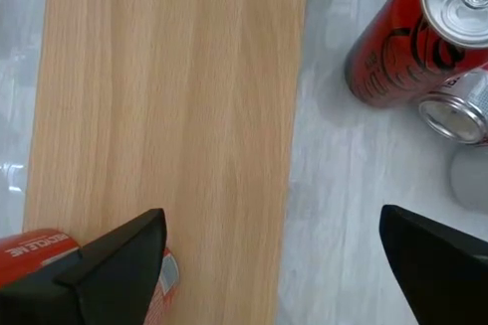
The sideways and vertical offset from the gripper's axis to the red can at (435, 34) is 87 mm to the right and 63 mm up.
Aiming the tool tip at the silver can at (466, 107) without moving forward requires 146 mm to the right and 19 mm up.
Along the tool axis, the red can at (435, 34) sits beyond the tool tip by 79 mm.
